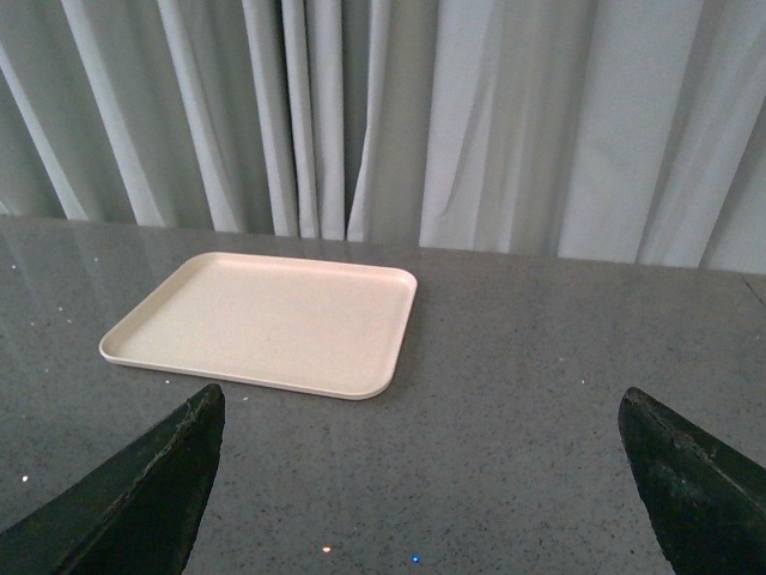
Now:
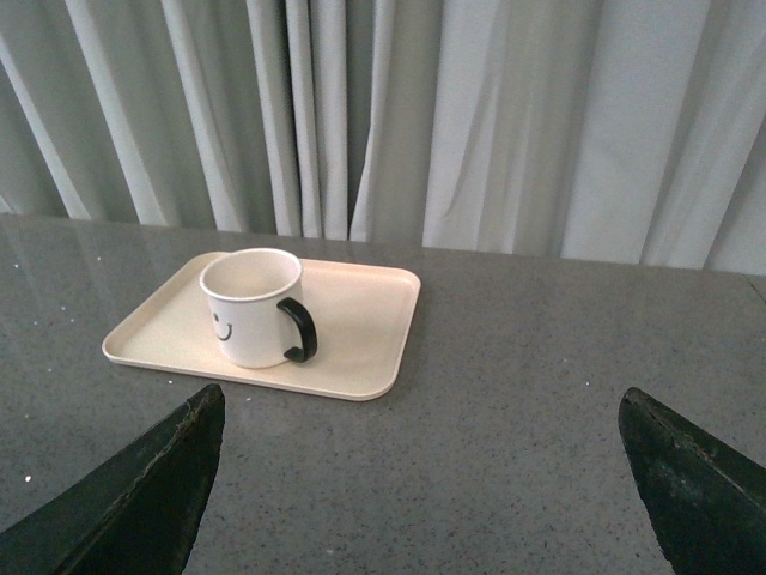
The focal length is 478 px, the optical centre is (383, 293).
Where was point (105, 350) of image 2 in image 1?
[103, 350]
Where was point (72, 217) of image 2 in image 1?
[69, 218]
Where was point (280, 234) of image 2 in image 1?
[277, 234]
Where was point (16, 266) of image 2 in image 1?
[13, 267]
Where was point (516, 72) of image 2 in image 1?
[511, 72]
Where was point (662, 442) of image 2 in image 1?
on the gripper
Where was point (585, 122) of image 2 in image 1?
[581, 122]
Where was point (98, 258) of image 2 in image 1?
[96, 259]
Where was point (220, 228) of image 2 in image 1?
[218, 228]
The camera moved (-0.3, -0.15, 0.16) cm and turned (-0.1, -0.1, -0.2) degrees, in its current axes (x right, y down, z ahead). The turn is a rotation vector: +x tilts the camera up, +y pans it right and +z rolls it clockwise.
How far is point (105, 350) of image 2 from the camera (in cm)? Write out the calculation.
In image 1: (103, 350)
Lens distortion: small
Without the rotation = (103, 350) rotated by (0.1, 0.1, 0.2) degrees = (104, 348)
Parallax in y = 348 - 350 = -2 px, too small to triangulate
Depth: about 47.9 cm
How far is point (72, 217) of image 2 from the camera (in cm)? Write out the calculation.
In image 1: (69, 218)
Lens distortion: small
Without the rotation = (69, 218) rotated by (0.1, 0.1, 0.2) degrees = (70, 216)
Parallax in x = 70 - 72 = -2 px, too small to triangulate
Depth: about 80.8 cm
